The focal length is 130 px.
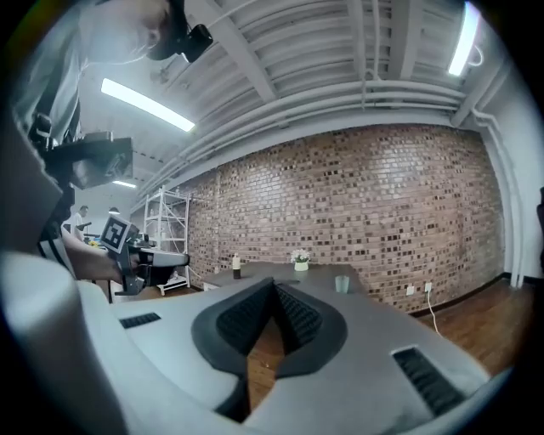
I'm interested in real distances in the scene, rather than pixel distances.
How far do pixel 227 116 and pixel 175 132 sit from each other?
906 millimetres

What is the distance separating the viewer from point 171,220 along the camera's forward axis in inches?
88.38

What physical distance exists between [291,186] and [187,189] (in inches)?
90.89

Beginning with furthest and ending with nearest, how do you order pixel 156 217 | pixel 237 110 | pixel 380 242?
pixel 156 217
pixel 237 110
pixel 380 242

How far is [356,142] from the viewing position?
48.94 inches

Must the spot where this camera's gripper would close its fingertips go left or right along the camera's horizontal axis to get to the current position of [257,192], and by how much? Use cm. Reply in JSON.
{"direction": "left", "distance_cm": 20.2}

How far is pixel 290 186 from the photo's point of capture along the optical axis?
4.997 feet

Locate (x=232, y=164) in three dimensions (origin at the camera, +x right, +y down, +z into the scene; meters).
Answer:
(-0.658, -0.816, 1.974)

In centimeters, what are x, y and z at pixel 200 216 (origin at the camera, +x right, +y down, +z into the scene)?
(-131.7, 3.7, 215.2)

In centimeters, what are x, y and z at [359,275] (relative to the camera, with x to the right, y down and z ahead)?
(88.5, 63.1, 109.6)

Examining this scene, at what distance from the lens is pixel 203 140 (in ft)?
5.388

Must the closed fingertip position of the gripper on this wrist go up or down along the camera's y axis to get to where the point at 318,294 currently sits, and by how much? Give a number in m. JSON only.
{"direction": "down", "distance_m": 0.401}

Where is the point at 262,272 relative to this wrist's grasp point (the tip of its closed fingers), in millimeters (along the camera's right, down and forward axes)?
(-90, 485, 1018)

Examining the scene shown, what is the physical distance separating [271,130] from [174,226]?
2782 mm

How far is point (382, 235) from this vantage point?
1.053m

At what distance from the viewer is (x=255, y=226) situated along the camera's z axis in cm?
165.0

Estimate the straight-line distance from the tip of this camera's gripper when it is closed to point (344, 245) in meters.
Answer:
1.352

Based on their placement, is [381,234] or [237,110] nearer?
[381,234]

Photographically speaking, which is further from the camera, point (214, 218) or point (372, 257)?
point (214, 218)

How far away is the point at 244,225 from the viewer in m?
1.723

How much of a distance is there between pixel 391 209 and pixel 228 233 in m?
2.059

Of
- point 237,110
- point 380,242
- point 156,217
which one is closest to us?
point 380,242

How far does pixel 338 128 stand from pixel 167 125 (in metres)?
2.498

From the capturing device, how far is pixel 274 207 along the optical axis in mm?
1575

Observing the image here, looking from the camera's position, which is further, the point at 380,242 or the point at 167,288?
the point at 167,288

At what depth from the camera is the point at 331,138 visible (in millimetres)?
1370

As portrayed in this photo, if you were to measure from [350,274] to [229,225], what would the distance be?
5.259 feet
